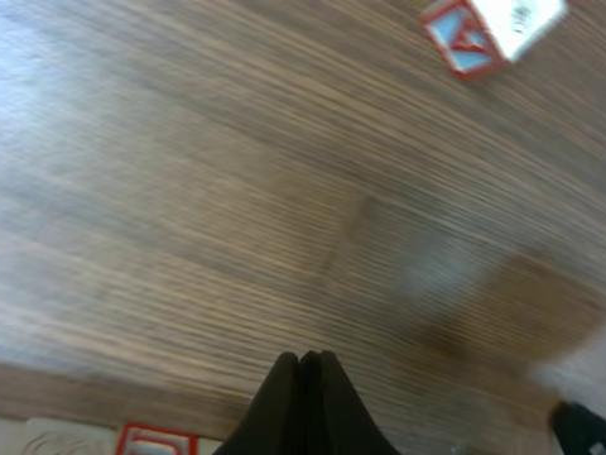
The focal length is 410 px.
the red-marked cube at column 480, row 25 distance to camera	14 cm
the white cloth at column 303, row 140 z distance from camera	white cloth not visible
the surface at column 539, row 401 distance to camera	21 cm
